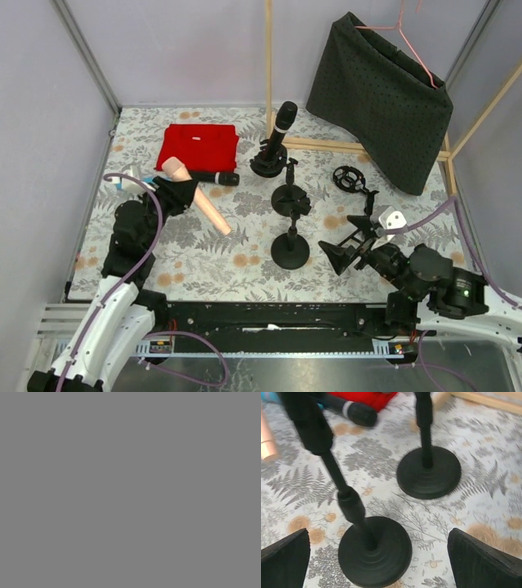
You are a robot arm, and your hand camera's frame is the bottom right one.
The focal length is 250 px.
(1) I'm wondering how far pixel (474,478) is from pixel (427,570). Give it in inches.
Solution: Around 7 in, point to point.
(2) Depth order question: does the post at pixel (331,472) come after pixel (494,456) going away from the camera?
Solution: No
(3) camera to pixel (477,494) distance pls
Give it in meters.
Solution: 0.40 m.
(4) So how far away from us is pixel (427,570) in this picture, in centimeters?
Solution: It's roughly 34 cm from the lens.
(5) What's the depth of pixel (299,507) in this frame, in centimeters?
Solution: Pixel (299,507) sits about 44 cm away.
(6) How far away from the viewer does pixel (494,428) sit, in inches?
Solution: 19 in, roughly.
